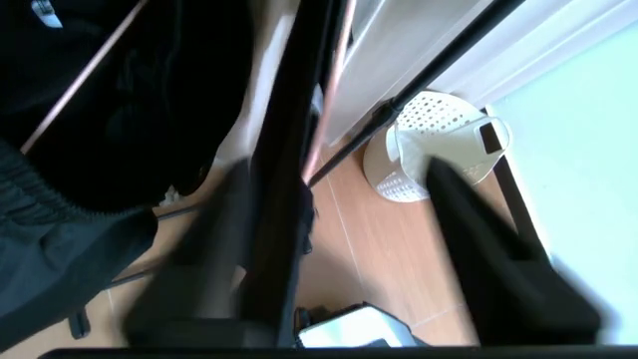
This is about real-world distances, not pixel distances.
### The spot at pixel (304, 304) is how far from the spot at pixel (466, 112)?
Around 37.4 inches

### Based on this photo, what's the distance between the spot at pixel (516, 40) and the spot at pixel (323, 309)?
Around 41.5 inches

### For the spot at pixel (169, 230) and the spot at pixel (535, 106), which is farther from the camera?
The spot at pixel (535, 106)

